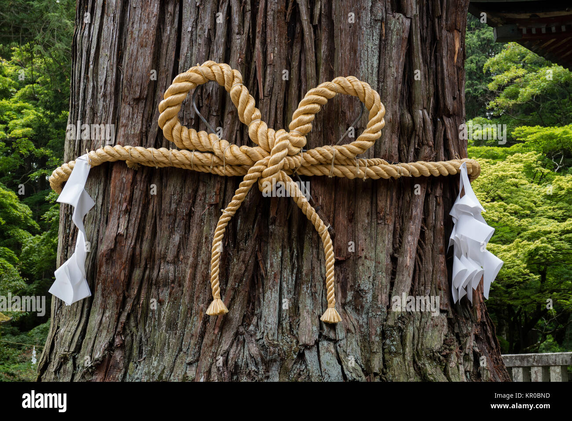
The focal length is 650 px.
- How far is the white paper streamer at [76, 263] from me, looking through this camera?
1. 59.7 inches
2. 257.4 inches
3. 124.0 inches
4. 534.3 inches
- 3
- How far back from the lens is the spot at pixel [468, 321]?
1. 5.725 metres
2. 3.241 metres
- 2
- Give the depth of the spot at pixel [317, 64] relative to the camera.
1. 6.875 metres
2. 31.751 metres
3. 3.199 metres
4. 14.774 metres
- 3
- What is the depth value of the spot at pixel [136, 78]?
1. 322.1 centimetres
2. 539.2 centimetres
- 1
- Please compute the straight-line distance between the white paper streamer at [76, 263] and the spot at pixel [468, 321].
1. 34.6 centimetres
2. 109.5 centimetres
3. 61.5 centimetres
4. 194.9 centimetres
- 4
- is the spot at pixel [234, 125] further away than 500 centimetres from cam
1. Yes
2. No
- 2
